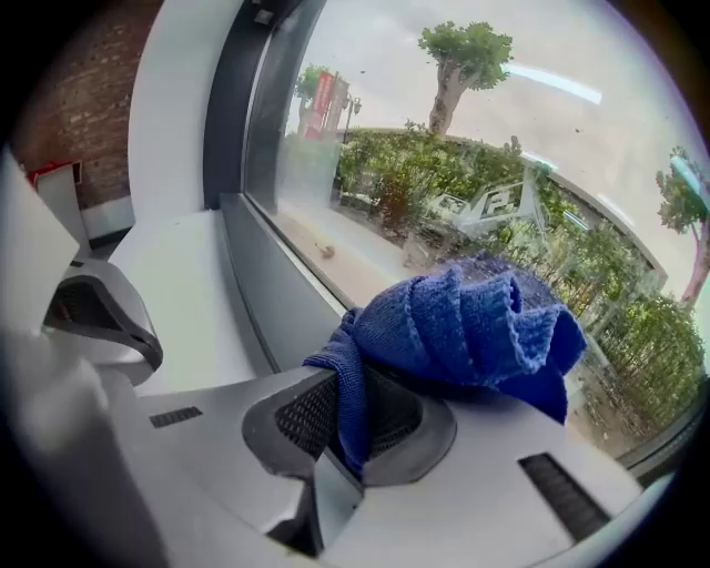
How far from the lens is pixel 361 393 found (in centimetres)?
9.1

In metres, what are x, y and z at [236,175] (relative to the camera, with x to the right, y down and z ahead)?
(-0.380, -0.335, 0.423)

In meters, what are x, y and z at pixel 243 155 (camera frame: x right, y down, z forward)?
(-0.350, -0.390, 0.398)

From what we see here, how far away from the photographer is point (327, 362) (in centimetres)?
9.4

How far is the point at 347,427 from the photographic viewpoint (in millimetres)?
89

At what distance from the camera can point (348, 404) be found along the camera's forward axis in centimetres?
9.0

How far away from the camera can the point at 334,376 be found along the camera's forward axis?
8.9cm

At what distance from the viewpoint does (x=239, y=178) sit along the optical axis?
1.417 ft

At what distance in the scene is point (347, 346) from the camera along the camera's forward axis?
4.04 inches

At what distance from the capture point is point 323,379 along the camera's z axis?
80mm

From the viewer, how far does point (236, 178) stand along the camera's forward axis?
427 millimetres
